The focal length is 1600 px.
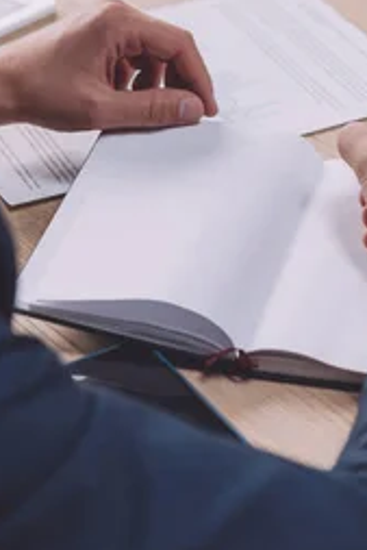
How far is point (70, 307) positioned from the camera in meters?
1.01

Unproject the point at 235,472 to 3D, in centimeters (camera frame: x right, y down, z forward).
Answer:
(2, 9, 74)

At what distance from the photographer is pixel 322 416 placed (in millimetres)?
957

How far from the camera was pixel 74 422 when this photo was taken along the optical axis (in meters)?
0.71

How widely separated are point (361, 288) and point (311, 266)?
0.12 feet

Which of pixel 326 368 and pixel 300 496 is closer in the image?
pixel 300 496

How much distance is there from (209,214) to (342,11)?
0.36 m

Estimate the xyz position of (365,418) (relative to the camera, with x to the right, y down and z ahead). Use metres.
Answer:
(0.10, 0.08, 0.87)

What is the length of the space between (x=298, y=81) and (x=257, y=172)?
182 millimetres

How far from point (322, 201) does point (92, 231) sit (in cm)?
16

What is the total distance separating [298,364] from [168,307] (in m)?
0.09

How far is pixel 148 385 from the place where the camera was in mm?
979

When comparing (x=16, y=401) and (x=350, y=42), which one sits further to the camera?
(x=350, y=42)

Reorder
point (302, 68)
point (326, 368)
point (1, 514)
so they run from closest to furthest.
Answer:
point (1, 514) → point (326, 368) → point (302, 68)

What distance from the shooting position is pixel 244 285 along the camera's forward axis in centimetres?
101

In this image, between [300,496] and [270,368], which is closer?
[300,496]

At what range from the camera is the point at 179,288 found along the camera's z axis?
3.25 ft

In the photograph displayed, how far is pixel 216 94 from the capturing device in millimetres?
1248

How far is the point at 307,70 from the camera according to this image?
127cm

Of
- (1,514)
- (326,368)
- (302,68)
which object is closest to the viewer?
(1,514)

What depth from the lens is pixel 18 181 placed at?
3.84 feet

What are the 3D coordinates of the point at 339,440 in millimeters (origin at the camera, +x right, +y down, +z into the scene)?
(91, 95, 937)

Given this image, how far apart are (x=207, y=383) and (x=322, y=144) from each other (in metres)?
0.27
